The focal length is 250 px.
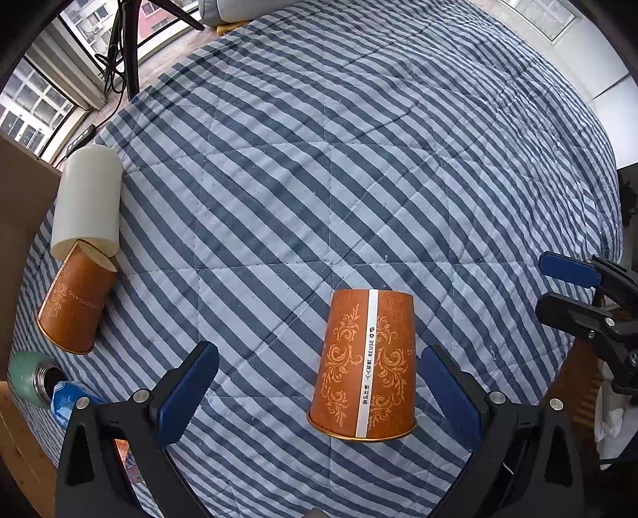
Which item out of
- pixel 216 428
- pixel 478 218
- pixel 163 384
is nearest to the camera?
pixel 163 384

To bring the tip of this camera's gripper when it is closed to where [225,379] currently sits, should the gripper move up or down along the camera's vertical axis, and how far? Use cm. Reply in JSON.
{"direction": "down", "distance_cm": 6.3}

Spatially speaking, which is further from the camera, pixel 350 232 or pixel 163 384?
pixel 350 232

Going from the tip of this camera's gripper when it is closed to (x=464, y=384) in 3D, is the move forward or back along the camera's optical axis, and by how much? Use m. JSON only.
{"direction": "back", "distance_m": 0.060}

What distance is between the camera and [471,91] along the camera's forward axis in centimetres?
22.1

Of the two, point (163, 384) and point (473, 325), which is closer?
point (163, 384)

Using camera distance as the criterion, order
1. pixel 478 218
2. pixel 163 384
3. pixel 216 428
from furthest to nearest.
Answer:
pixel 478 218 > pixel 216 428 > pixel 163 384

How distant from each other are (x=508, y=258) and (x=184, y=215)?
0.336m

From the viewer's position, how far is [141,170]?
0.200m

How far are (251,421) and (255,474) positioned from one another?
7.5 cm

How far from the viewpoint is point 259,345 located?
19.6 cm

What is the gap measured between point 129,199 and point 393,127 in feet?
0.950

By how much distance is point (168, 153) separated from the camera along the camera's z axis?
0.203 m

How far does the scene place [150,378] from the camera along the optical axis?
187mm

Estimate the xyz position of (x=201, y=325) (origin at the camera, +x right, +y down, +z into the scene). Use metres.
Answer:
(-0.103, 0.048, 0.194)

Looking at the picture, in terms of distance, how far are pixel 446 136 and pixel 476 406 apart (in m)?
0.267

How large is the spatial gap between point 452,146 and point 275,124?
191mm

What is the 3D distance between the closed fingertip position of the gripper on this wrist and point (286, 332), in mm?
74

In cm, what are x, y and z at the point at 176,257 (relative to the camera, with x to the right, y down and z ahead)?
(-13.0, -1.2, 19.7)

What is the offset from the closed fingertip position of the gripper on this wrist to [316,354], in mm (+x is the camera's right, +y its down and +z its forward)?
(-3, 35, 67)

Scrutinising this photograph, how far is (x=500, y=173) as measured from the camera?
8.61 inches

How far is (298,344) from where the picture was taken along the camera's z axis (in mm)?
198

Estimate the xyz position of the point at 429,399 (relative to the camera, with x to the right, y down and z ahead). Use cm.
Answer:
(10.6, 12.5, 19.8)

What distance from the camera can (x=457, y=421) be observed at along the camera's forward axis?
0.218ft

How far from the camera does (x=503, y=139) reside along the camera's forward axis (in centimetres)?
22.1

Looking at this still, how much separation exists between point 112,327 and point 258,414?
18.0 cm
